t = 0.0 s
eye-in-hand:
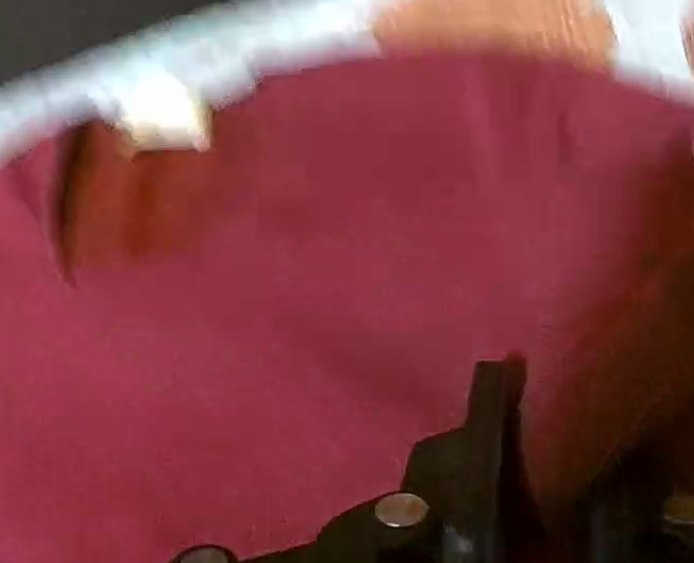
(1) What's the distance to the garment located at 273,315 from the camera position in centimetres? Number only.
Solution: 17.5
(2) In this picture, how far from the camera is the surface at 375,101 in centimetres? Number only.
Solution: 19.3
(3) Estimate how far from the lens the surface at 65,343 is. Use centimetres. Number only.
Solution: 21.3
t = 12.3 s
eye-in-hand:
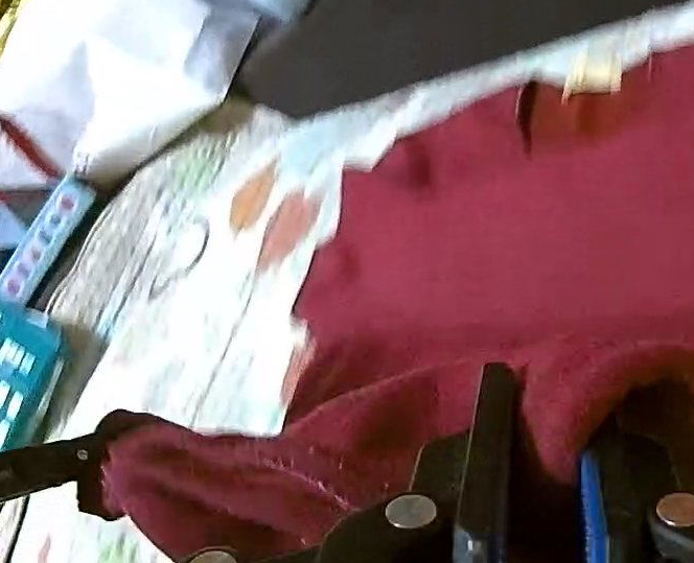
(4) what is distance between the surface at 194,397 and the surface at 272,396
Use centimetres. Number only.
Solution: 10.9
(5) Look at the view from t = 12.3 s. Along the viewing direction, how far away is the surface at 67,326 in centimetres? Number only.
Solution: 79.0
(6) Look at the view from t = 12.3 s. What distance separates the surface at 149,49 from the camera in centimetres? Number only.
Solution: 80.4
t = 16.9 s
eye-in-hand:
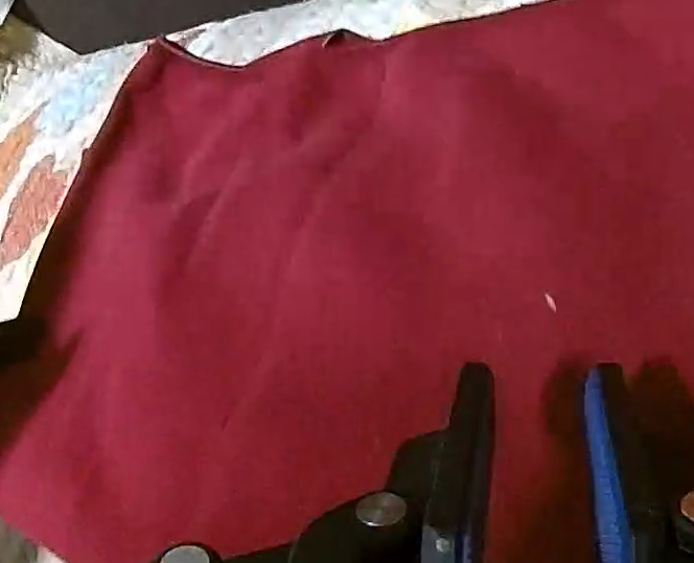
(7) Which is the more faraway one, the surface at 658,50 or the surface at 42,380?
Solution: surface at 42,380
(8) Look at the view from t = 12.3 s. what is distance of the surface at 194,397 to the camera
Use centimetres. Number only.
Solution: 55.9
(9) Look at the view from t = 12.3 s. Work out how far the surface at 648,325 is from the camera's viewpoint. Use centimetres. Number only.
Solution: 24.9
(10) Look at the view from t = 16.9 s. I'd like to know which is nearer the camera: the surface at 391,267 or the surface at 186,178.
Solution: surface at 391,267
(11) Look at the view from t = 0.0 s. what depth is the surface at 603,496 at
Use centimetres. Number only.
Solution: 7.8
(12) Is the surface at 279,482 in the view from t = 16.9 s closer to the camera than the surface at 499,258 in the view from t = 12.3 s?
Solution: yes
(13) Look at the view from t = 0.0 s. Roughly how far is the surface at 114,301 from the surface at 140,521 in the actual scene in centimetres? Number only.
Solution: 7.7
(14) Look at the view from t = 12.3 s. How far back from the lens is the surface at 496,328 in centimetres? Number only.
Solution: 31.3
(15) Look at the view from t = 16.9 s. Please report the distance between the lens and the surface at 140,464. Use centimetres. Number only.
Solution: 19.7
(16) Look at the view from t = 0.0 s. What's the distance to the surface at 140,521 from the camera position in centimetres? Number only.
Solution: 16.4
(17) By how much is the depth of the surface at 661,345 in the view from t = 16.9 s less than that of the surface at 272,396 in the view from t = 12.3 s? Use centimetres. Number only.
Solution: 35.1
